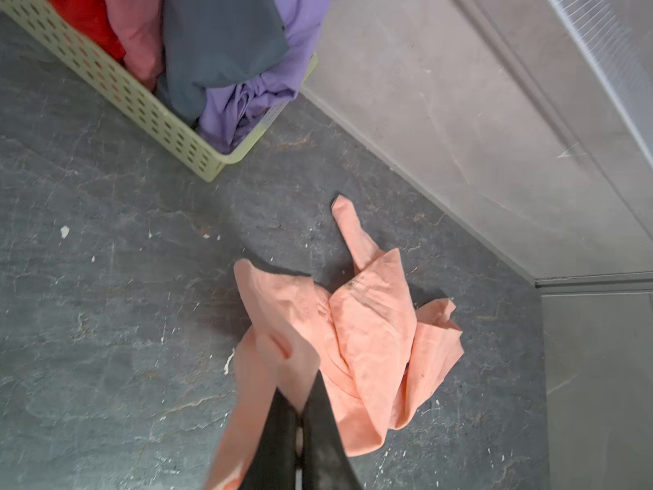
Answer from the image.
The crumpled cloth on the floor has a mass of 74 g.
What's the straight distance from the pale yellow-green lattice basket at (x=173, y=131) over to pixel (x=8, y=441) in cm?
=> Best guess: 27.9 cm.
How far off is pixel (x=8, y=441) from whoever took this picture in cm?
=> Pixel (x=8, y=441) sits about 19.9 cm away.
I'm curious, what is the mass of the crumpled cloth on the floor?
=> 74 g
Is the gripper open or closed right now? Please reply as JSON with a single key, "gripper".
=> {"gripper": "closed"}
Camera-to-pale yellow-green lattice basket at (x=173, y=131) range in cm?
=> About 26.2 cm from the camera.
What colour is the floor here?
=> The floor is dark grey.
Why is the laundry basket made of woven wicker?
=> It isn't wicker; it looks like plastic.
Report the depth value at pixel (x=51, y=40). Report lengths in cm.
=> Depth: 23.9 cm.
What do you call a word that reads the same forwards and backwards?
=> A word that reads the same in both directions is called a palindrome.
